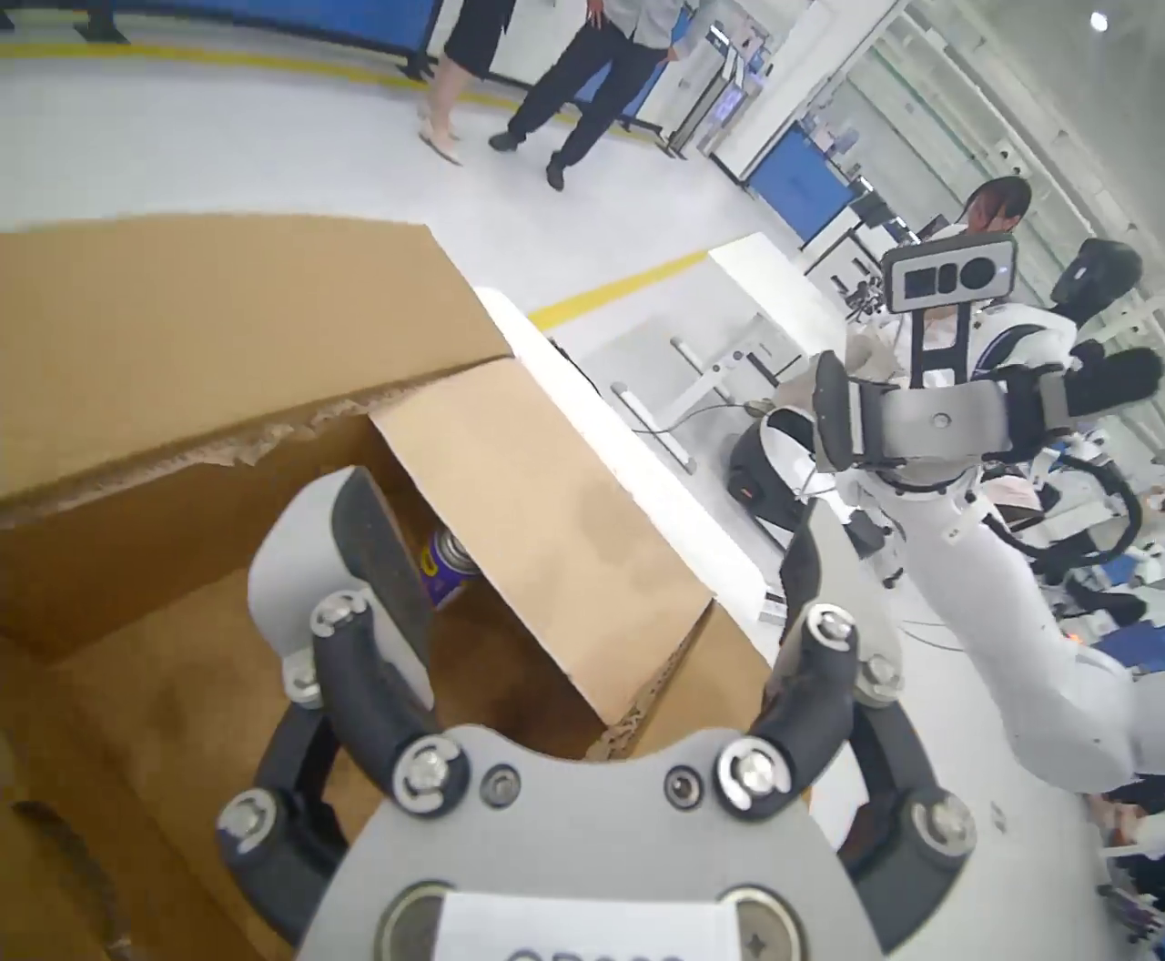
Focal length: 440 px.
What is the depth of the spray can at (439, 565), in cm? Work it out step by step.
Actual span ≈ 4.0 cm
Opposite edges: (424, 546), (460, 592)
Span in the image = √((460 - 424)² + (592 - 546)²) = 58 px
Depth = focal length · actual span / span in the image = 440 · 4.0 / 58 = 30.3 cm
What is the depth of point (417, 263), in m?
0.301
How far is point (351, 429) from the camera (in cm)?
25.1
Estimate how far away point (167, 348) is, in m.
0.183
